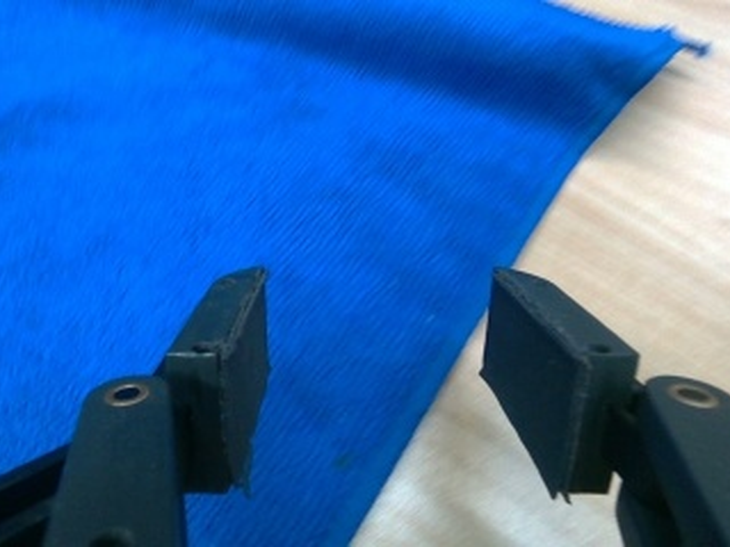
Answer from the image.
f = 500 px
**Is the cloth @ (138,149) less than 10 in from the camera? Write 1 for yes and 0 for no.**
1

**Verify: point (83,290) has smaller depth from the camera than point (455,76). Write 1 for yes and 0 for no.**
1

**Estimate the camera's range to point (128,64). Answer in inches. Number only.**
7

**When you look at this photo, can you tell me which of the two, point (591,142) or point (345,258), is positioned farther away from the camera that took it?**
point (591,142)

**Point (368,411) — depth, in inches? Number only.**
5

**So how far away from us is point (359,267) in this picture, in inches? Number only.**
5

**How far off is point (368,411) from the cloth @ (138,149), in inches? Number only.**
4

